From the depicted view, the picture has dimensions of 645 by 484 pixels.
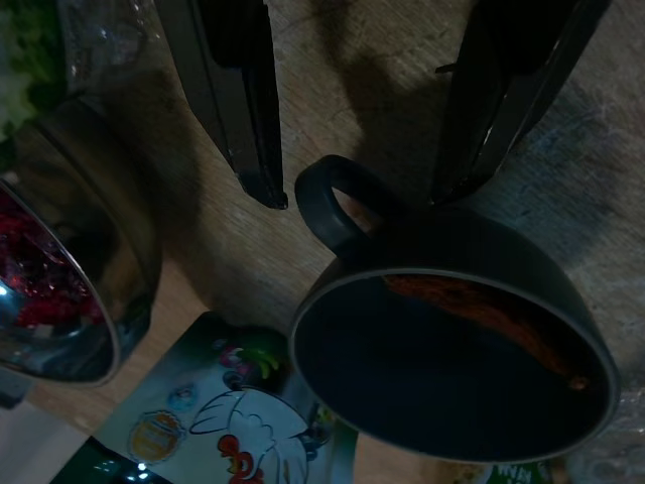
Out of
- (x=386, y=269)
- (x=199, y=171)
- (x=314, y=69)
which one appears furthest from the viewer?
(x=199, y=171)

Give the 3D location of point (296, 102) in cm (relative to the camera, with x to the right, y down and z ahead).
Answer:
(-0.8, -5.2, 14.0)

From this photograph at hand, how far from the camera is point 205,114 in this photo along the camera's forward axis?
75mm

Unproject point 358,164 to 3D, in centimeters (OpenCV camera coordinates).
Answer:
(1.4, -3.0, 14.3)

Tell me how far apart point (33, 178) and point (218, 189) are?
0.227 feet

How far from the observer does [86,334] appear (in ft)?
0.670

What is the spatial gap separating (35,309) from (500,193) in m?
0.223

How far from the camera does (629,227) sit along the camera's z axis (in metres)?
0.132

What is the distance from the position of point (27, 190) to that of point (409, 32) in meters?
0.126

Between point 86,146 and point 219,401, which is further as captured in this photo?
point 219,401

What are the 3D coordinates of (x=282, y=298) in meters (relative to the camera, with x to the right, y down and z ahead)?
(-0.020, 0.027, 0.213)

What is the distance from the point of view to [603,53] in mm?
104

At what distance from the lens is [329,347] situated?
0.510 feet

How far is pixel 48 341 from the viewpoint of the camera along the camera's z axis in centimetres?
20.3

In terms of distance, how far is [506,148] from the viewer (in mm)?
79

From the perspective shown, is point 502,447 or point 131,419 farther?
point 131,419

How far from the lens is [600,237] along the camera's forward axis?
0.452 feet

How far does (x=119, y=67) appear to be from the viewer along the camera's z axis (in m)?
0.128

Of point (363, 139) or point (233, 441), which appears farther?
point (233, 441)

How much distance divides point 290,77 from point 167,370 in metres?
0.162

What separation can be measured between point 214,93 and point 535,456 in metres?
0.137

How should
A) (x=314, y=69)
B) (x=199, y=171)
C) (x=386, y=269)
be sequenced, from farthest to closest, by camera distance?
(x=199, y=171)
(x=314, y=69)
(x=386, y=269)

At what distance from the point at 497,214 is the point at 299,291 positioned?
0.103 m
